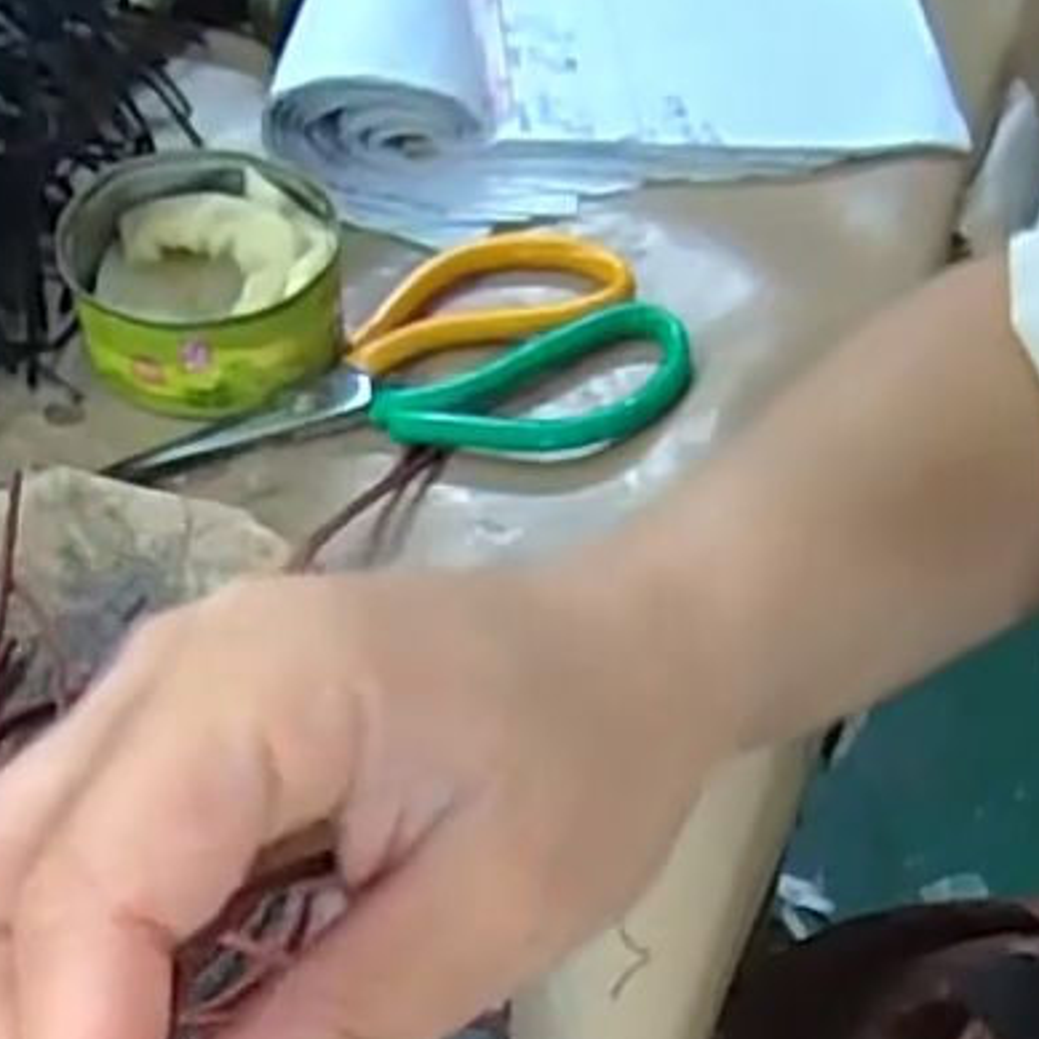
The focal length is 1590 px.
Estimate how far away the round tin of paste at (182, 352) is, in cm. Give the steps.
Opposite edges: (60, 272), (342, 274)
True size ~ 8.7 cm
Size in the image = sqrt((342 - 60)**2 + (274 - 272)**2) = 282 px
Depth = focal length * true size / size in the image = 1590 * 8.7 / 282 = 49.1 cm
